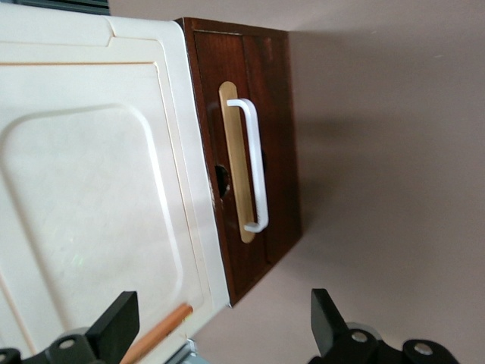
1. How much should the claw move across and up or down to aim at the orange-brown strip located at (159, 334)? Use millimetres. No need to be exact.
left by 74 mm; down by 118 mm
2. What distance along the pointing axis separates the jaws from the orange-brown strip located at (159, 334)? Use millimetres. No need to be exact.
116 mm
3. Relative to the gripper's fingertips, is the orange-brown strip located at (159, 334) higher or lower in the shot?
lower
